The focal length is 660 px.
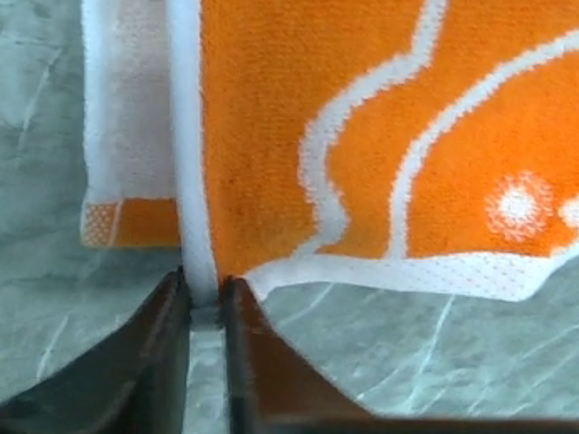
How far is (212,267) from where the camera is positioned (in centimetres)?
14.8

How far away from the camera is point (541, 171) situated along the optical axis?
6.74 inches

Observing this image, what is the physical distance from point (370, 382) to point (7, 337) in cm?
12.1

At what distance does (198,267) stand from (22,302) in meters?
0.043

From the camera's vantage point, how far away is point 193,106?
12.7 centimetres

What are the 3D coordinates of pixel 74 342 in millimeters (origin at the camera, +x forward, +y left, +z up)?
(163, 54, -32)

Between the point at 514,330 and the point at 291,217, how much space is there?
0.123 metres

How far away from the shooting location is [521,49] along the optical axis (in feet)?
0.480

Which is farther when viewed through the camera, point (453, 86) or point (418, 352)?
point (418, 352)

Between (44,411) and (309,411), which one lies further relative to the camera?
(44,411)

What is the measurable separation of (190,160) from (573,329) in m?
0.181

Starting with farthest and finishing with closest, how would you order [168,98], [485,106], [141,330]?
[485,106] > [168,98] > [141,330]

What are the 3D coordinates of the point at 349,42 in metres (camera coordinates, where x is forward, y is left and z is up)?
(0.130, -0.012, 0.034)

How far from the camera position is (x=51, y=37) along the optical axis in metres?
0.114

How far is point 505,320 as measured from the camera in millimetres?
231

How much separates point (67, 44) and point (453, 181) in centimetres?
9.6

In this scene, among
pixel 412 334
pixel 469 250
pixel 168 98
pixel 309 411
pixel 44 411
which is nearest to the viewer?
pixel 309 411

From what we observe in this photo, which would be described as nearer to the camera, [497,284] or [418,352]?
[497,284]

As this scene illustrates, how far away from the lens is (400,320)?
0.208 metres

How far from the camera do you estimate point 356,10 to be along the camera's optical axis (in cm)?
12.6

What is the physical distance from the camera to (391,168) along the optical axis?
15.4 centimetres

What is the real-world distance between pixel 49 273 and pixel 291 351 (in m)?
0.073

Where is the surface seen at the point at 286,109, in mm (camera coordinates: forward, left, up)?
(135, 1, 22)
